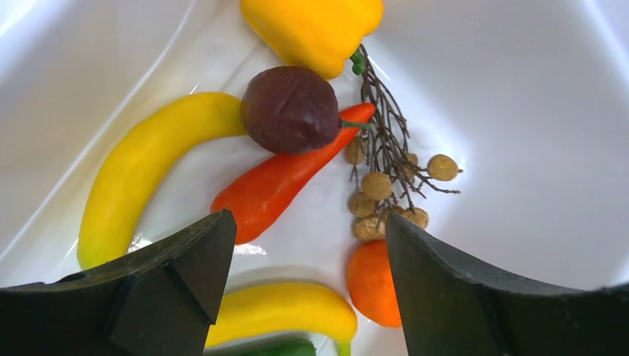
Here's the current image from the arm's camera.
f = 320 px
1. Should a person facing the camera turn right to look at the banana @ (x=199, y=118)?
yes
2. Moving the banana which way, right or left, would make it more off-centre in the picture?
left
